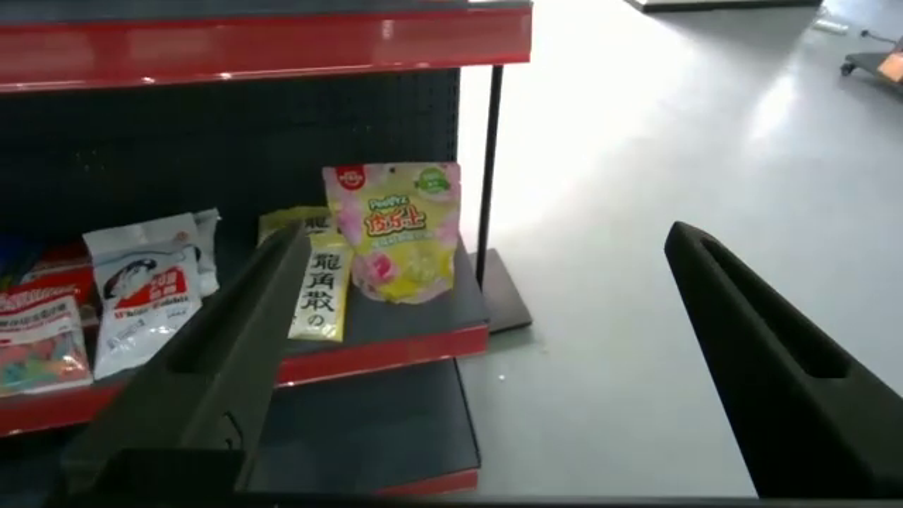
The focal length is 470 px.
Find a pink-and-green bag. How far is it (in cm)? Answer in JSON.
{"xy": [392, 225], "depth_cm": 61.1}
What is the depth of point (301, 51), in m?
0.329
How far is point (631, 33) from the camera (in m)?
2.599
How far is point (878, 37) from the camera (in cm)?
277.3
